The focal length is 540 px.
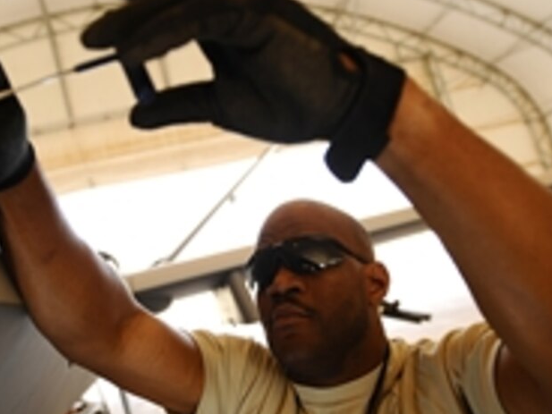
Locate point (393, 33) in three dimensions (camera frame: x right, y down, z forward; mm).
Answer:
(3583, -5381, 17320)

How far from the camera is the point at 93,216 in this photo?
45.2 ft

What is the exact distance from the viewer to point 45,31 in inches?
540

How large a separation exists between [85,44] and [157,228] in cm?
1348

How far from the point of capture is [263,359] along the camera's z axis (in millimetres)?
1762

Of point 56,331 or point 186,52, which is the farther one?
point 186,52

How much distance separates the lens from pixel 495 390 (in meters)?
1.27

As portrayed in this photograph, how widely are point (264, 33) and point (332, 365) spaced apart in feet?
3.35

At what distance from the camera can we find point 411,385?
1.54 meters

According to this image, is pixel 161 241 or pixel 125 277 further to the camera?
pixel 161 241

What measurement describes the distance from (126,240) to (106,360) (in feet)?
42.1

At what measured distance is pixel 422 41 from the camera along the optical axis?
695 inches

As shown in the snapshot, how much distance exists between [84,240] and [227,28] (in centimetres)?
74

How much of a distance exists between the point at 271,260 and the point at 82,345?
651 mm

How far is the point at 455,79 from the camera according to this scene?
18.3 meters

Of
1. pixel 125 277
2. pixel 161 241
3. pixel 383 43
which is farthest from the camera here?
pixel 383 43

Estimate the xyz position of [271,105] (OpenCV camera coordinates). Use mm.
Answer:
(-11, -192, 1029)

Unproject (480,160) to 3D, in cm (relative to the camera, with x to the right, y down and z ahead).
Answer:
(37, -8, 102)

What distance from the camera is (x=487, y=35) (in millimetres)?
16680

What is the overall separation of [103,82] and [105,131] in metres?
1.30

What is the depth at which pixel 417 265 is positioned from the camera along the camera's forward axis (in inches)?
740

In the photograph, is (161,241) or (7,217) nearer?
(7,217)

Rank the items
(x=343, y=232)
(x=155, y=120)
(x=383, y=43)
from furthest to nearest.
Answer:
(x=383, y=43), (x=343, y=232), (x=155, y=120)
